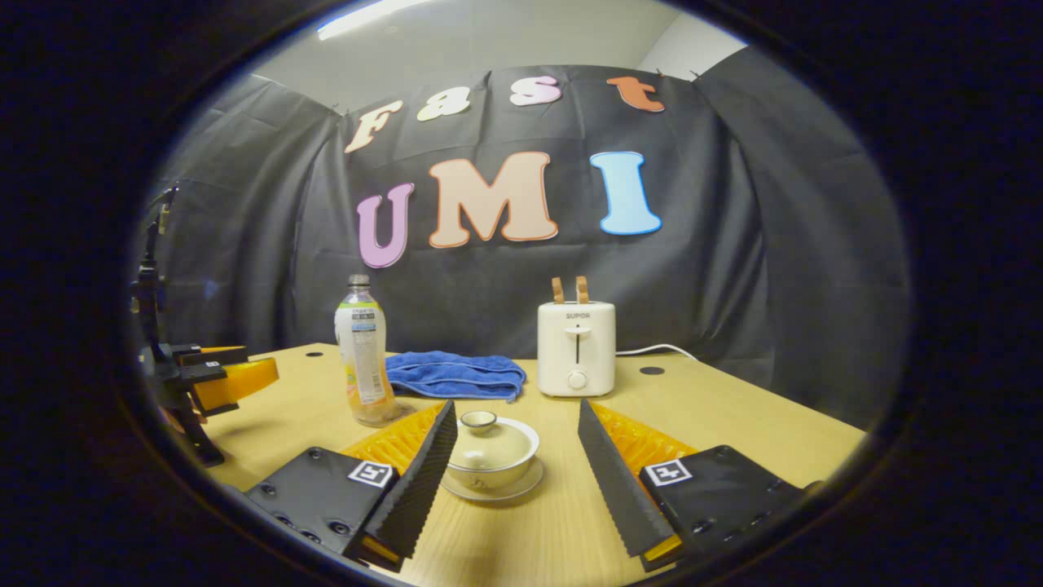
**Question:** What would you say the width of the white toaster is? (in millimeters)
**Answer:** Looks like 129 millimeters.

**Question:** which one is more distant the lid at (494, 443) or the blue towel
**Answer:** The blue towel is farther.

**Question:** What is the distance between the camera and the white toaster? (in millimeters)
**Answer:** That's 407 millimeters.

